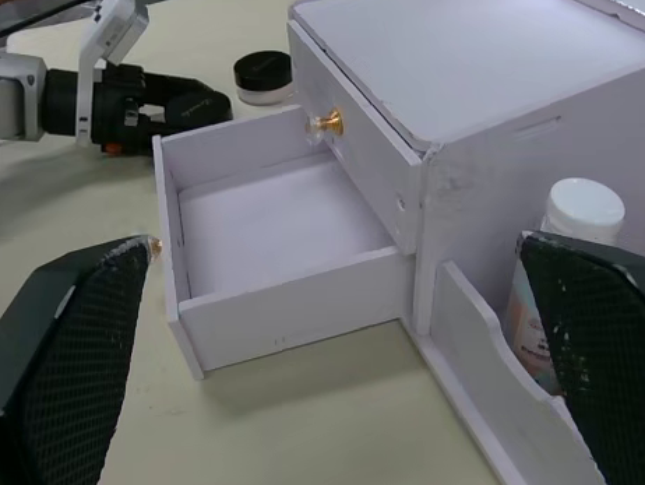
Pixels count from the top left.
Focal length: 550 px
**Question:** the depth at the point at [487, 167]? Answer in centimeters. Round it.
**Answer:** 21 centimeters.

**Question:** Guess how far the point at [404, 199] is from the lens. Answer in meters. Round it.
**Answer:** 0.22 meters.

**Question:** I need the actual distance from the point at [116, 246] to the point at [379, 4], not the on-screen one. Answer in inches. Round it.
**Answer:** 10 inches.

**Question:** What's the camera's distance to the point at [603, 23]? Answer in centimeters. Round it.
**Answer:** 25 centimeters.

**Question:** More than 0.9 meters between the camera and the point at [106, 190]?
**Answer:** No.

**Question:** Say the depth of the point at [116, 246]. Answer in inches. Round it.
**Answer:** 3 inches.

